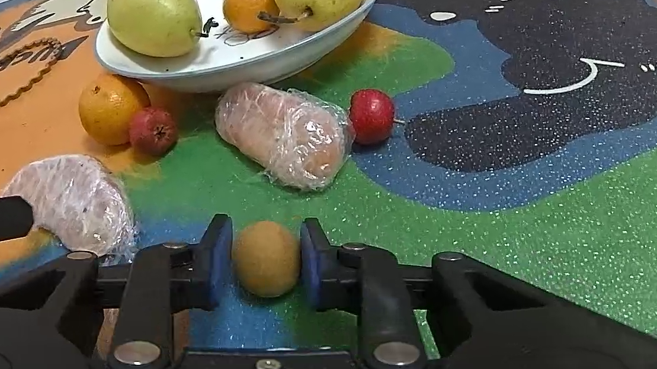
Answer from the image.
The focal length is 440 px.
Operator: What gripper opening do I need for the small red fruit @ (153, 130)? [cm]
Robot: 3 cm
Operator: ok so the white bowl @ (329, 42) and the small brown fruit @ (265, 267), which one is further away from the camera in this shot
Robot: the white bowl
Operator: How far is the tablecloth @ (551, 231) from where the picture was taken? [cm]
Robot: 14 cm
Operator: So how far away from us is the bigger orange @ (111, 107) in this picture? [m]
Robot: 0.24 m
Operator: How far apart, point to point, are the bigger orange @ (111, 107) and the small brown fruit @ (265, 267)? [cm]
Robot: 14 cm
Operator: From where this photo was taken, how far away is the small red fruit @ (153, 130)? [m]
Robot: 0.23 m
